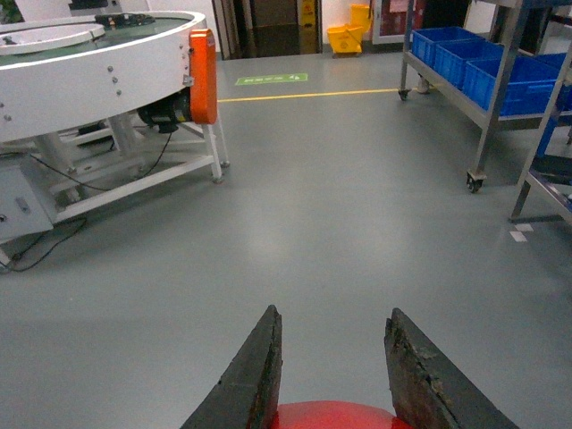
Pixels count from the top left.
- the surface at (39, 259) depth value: 169.6 centimetres
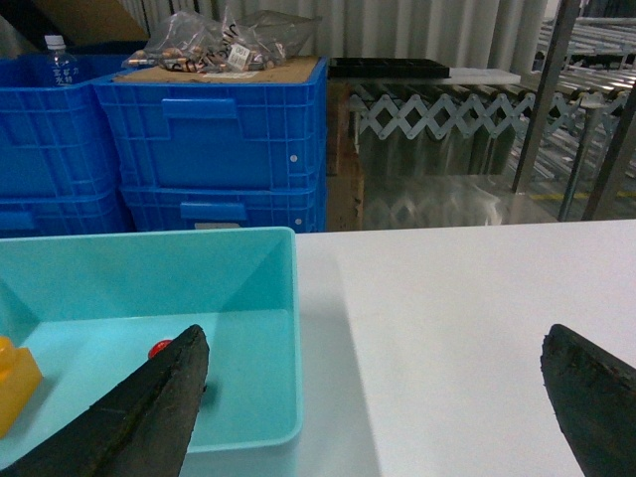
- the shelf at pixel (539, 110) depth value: 122.0 centimetres
